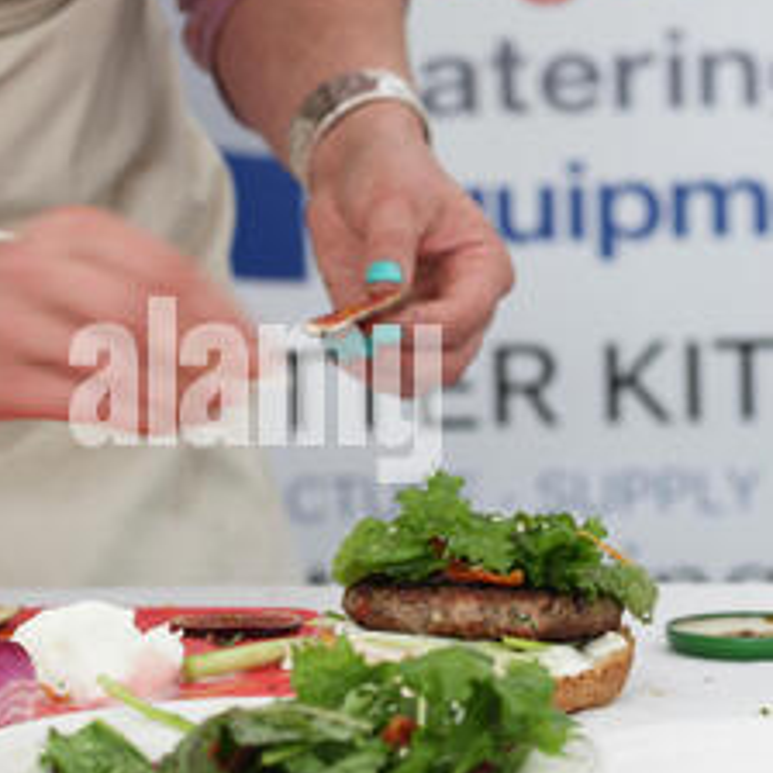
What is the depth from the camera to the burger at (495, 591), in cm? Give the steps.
Edge pixels: (342, 541), (634, 658)
Actual size parallel to the image plane ≈ 12.4 cm
Size in the image = sqrt((634 - 342)^2 + (658 - 541)^2) = 315 px
Focal length ≈ 4350 px
Distance = focal length * actual size / size in the image = 4350 * 12.4 / 315 = 171.2 cm
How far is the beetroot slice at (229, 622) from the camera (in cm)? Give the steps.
Edge pixels: (169, 624), (304, 624)
Actual size parallel to the image plane ≈ 5.7 cm
Size in the image = 304 - 169 = 135 px
Distance = focal length * actual size / size in the image = 4350 * 5.7 / 135 = 183.7 cm
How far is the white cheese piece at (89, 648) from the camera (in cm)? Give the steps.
Edge pixels: (29, 660), (181, 641)
Actual size parallel to the image plane ≈ 5.9 cm
Size in the image = sqrt((181 - 29)^2 + (660 - 641)^2) = 153 px
Distance = focal length * actual size / size in the image = 4350 * 5.9 / 153 = 167.7 cm
